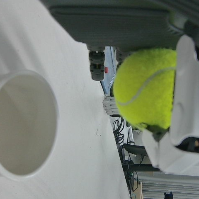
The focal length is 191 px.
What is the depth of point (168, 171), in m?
0.087
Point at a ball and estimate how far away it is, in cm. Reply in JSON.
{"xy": [146, 89], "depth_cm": 8.7}
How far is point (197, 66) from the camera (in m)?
0.066
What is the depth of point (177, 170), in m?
0.085
